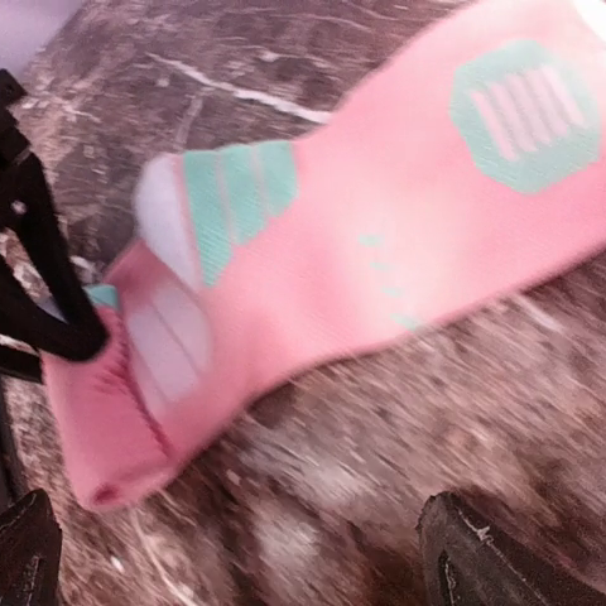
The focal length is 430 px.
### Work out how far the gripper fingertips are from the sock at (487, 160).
The sock at (487, 160) sits 0.114 m from the gripper's fingertips.

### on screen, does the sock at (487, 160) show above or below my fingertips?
The sock at (487, 160) appears above the fingertips in the picture.

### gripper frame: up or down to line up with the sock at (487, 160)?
For pointing at the sock at (487, 160), the required vertical shift in gripper coordinates is up.

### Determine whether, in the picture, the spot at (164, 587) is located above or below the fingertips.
In the picture, the spot at (164, 587) is below the fingertips.

